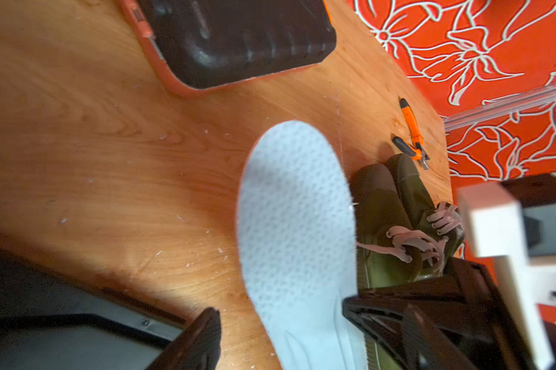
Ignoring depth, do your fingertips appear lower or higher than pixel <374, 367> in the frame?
Higher.
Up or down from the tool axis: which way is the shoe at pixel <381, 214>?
Down.
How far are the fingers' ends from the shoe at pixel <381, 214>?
About 237 mm.
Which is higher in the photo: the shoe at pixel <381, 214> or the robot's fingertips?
The shoe at pixel <381, 214>.
